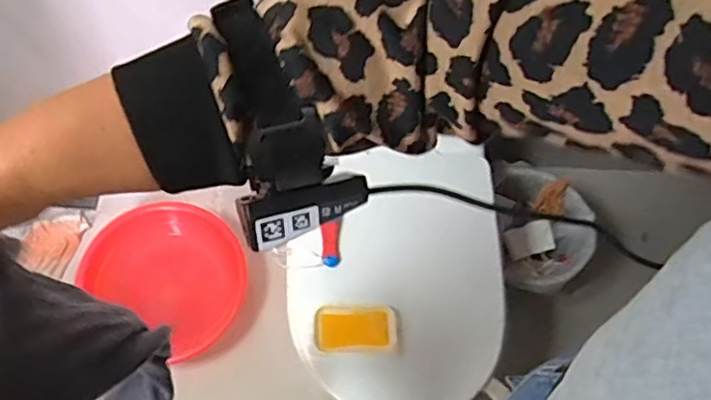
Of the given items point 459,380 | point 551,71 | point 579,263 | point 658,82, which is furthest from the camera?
point 579,263

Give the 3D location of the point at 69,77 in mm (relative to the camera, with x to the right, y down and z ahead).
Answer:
(-636, -270, 1282)

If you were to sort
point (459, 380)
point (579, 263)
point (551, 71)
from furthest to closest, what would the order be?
point (579, 263) > point (459, 380) > point (551, 71)

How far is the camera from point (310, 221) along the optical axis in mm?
323

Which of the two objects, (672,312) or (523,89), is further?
(523,89)

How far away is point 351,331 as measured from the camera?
0.95 meters

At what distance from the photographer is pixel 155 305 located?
1.22 m

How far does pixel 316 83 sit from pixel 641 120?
0.13 m

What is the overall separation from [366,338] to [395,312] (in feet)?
0.20

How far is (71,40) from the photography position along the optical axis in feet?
3.98

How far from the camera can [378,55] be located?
27.6 centimetres

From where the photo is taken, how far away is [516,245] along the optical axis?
127.0 cm

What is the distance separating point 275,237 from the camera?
1.046 feet

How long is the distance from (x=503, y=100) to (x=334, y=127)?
7.7cm

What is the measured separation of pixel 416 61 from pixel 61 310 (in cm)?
31.2

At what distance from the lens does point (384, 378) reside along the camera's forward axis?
3.068 feet

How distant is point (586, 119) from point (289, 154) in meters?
0.13

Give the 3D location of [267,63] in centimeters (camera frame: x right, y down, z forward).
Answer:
(-4.1, -6.2, 27.3)

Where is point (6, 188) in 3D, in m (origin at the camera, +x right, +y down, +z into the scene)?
(-0.151, -0.005, 0.246)

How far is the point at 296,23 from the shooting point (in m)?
0.27

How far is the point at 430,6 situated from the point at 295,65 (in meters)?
0.07

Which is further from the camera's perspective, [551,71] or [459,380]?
[459,380]
